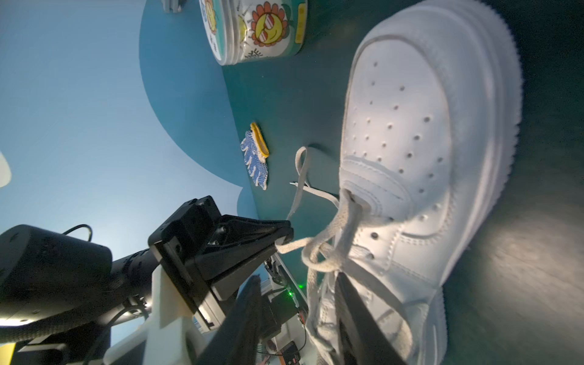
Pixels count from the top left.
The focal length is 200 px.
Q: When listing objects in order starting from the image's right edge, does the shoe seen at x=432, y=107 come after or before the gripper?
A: before
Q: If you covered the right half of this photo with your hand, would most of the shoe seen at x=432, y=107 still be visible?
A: no
